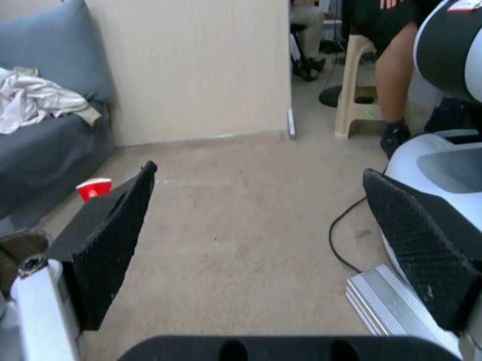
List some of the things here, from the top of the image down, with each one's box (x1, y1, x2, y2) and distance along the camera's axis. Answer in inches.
1. blue-gray cushion: [0, 0, 113, 103]; 51.7 in
2. dark gray sofa: [0, 0, 114, 235]; 42.9 in
3. beige plastic stool: [335, 35, 383, 138]; 53.1 in
4. black shoe: [308, 58, 326, 72]; 101.7 in
5. white crumpled cloth: [0, 68, 101, 134]; 48.2 in
6. black shoe: [381, 125, 411, 160]; 45.1 in
7. red paper cup: [76, 178, 112, 203]; 43.6 in

